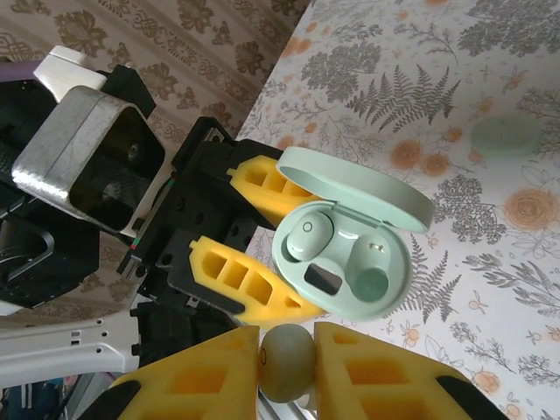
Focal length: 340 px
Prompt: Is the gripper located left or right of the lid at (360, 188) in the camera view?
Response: Left

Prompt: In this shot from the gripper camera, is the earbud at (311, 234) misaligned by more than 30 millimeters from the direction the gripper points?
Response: No

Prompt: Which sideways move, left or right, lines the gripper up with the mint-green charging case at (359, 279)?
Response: Right

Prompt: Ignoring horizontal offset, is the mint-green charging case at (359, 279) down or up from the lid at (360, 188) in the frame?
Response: Down

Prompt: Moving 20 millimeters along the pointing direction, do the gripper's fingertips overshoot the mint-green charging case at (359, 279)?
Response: No

